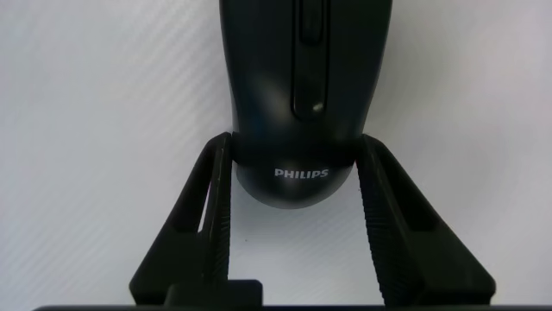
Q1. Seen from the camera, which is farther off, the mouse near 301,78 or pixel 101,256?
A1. Pixel 101,256 is the farther one.

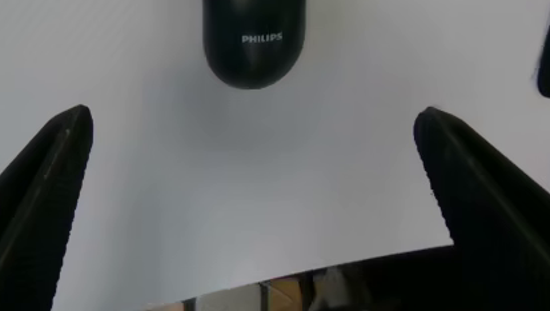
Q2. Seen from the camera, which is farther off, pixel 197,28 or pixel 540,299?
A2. Pixel 197,28 is the farther one.

